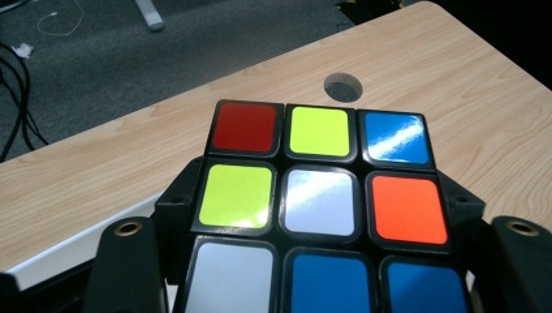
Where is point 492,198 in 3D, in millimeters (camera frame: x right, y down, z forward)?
(231, 45, 299)

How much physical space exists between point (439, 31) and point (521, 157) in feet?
0.71

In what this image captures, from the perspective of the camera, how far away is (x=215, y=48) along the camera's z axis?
128.3cm

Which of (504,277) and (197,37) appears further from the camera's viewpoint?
(197,37)

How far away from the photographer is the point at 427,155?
0.256 ft

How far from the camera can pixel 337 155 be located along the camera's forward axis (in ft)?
0.26

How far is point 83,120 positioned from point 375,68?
1096mm

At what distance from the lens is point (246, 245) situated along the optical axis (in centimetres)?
6.6

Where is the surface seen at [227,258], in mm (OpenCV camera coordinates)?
(-11, 23, 65)

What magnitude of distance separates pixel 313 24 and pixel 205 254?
152.9cm

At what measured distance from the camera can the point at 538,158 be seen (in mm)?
328

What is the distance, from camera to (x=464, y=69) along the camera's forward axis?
389mm

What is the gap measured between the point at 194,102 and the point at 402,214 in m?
0.30

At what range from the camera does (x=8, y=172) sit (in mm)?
275

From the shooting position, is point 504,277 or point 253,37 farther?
point 253,37

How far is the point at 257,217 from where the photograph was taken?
0.07 meters

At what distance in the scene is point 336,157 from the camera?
0.257 feet

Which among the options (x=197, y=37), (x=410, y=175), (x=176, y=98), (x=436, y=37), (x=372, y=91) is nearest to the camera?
(x=410, y=175)

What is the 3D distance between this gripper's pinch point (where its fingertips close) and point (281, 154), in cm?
3.6

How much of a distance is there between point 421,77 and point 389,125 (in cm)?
34.7

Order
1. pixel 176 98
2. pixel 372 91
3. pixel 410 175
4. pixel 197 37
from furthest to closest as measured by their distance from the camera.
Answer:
pixel 197 37 → pixel 372 91 → pixel 176 98 → pixel 410 175

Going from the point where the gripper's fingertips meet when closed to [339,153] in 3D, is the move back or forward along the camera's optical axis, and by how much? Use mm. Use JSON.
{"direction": "back", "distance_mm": 34}

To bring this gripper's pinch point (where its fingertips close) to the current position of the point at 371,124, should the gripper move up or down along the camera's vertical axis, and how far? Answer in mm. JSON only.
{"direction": "up", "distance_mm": 17}

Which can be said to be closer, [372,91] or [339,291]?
[339,291]

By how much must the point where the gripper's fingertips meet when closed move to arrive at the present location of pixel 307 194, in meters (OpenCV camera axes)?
(-0.001, 0.002, -0.041)

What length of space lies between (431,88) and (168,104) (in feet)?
1.09

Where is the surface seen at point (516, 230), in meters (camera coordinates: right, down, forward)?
(0.054, 0.017, 0.063)
